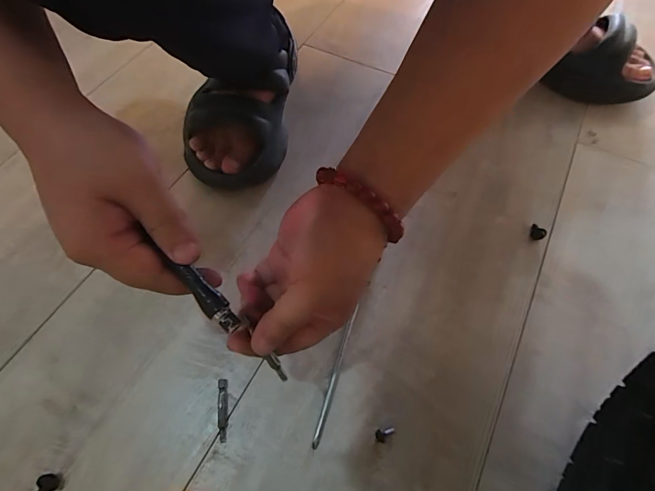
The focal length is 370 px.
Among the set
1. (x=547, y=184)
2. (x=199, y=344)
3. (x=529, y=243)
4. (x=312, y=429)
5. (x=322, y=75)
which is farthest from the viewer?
(x=322, y=75)

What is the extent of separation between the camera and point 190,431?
1.011 ft

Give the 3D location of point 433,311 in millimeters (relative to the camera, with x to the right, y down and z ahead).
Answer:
(102, 63, 355)

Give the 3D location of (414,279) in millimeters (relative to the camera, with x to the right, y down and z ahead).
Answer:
(86, 33, 366)

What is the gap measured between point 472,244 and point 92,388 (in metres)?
0.384

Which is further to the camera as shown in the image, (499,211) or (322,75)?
(322,75)

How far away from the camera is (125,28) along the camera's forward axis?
0.300m

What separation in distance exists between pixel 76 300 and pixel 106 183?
22.8cm

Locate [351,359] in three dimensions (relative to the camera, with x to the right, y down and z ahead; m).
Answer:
(0.022, 0.103, 0.333)

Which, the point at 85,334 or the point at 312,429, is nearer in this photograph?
the point at 312,429

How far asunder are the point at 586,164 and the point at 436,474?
0.389m

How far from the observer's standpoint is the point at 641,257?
1.262 feet

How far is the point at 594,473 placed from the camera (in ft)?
0.840

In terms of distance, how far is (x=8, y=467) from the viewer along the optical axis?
0.960ft

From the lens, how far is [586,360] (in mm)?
331

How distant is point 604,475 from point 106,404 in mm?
383

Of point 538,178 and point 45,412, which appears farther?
point 538,178

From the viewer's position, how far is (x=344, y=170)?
237 millimetres

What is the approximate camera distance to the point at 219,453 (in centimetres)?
30.0

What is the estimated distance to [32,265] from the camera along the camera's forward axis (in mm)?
380

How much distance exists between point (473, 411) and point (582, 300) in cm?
16.0

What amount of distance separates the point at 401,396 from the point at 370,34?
1.795ft

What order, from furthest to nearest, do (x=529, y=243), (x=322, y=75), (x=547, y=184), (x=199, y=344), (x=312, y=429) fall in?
(x=322, y=75) → (x=547, y=184) → (x=529, y=243) → (x=199, y=344) → (x=312, y=429)
